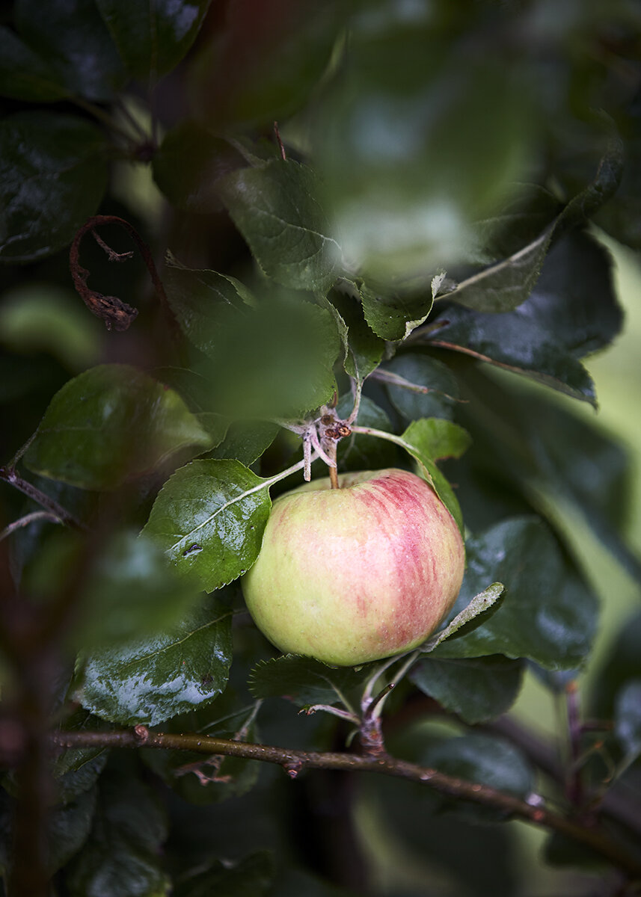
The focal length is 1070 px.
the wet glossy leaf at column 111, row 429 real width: 3.5 centimetres
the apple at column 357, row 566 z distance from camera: 31.8 centimetres
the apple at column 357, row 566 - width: 6.7 centimetres
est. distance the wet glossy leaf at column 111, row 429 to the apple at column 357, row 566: 8.5 centimetres
